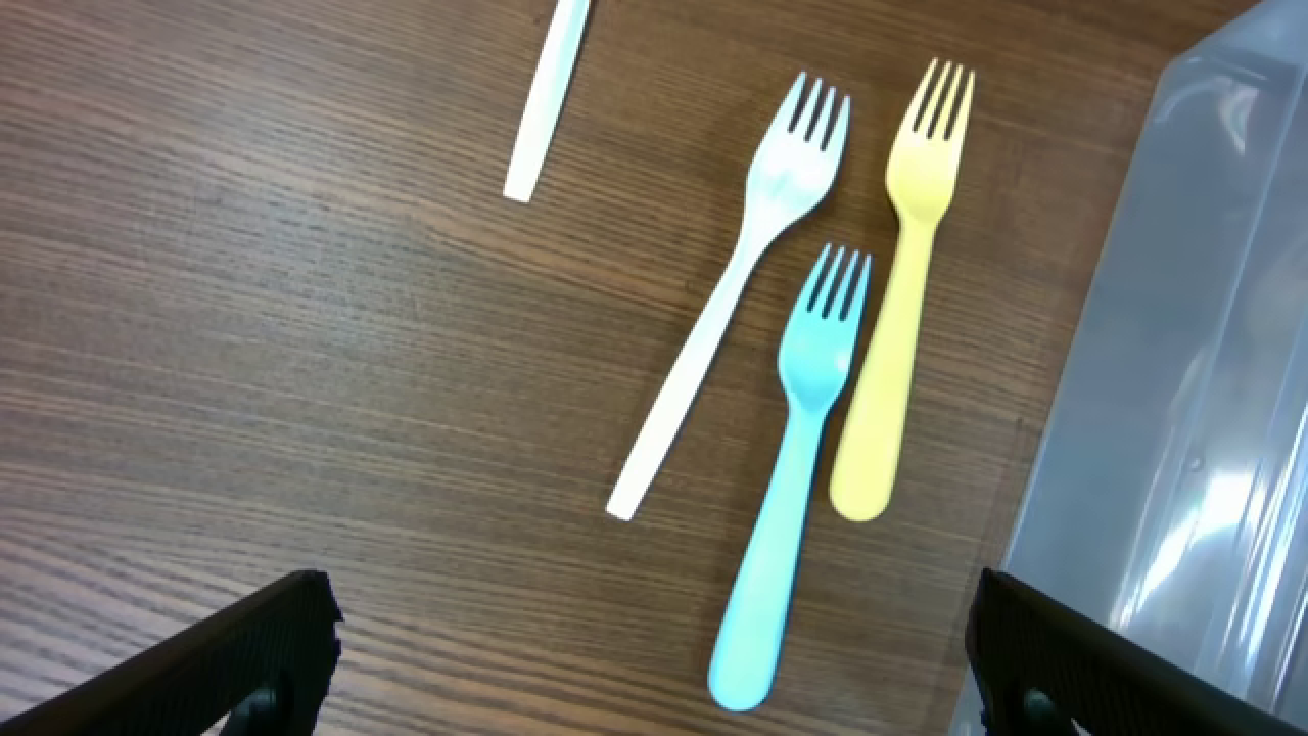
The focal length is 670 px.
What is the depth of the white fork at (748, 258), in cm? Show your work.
Real size ≈ 16.6 cm
Endpoints: (619, 518), (833, 88)
Apparent size = √((833 - 619)² + (518 - 88)²) = 480 px
Depth = focal length · real size / apparent size = 670 · 16.6 / 480 = 23.2 cm
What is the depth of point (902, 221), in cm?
23.1
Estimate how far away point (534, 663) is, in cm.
21.9
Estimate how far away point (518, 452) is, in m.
0.220
